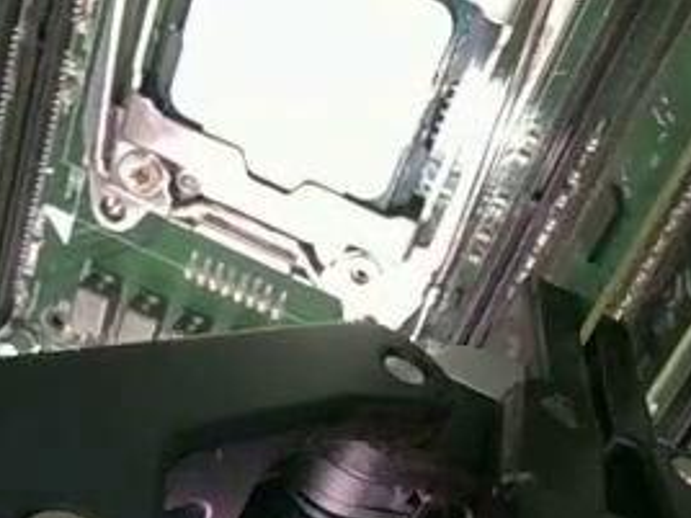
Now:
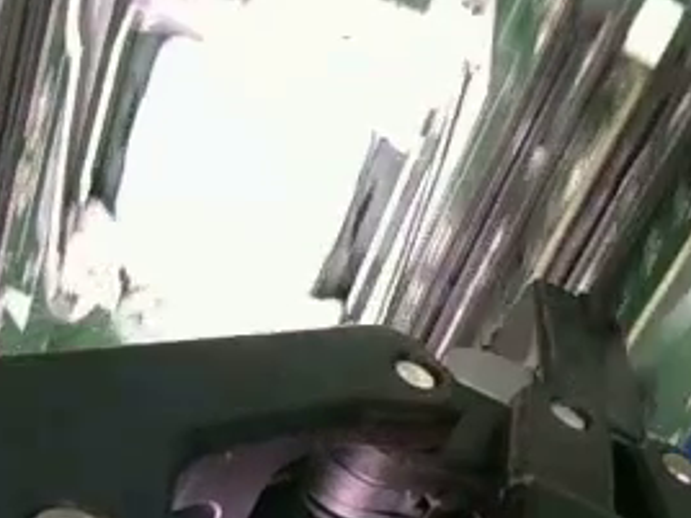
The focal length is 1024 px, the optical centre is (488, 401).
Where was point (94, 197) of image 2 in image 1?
[144, 93]
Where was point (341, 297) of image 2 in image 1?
[413, 214]
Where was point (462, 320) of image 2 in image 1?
[546, 243]
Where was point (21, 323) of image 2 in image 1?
[65, 236]
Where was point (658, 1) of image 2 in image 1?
out of view
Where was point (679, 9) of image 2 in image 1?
out of view
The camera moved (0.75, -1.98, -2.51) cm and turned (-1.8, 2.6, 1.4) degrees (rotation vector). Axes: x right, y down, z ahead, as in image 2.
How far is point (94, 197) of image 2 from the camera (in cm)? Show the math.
Same point in image 1: (144, 93)
Lens distortion: small
With the camera's turn undone = (144, 93) rotated by (1.8, -2.6, -1.4) degrees = (80, 61)
Disparity in y = 61 - 197 = -136 px
Pixels from centre = 61 - 401 = -340 px
Depth = (focal length · move down - pixels from centre · move ahead) / disparity = (1024 · (-1.98) - (-340) · (-2.51)) / (-136) = (-2027.52 - 853.4) / (-136) = -2880.92 / (-136) = 21.2 cm
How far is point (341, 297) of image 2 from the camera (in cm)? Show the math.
Same point in image 1: (413, 214)
Lens distortion: small
With the camera's turn undone = (413, 214) rotated by (1.8, -2.6, -1.4) degrees = (360, 182)
Disparity in y = 182 - 297 = -115 px
Pixels from centre = 182 - 401 = -219 px
Depth = (focal length · move down - pixels from centre · move ahead) / disparity = (1024 · (-1.98) - (-219) · (-2.51)) / (-115) = (-2027.52 - 549.69) / (-115) = -2577.21 / (-115) = 22.4 cm
